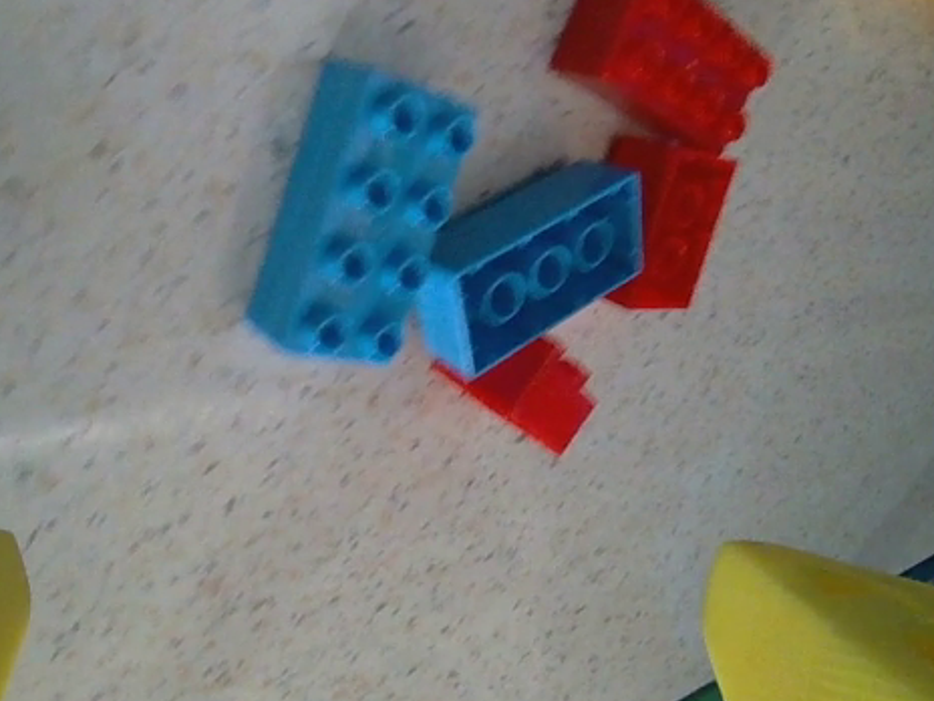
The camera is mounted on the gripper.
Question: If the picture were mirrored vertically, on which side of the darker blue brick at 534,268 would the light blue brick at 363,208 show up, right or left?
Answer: left

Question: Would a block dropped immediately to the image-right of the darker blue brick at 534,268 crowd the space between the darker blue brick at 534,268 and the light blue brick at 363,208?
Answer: no

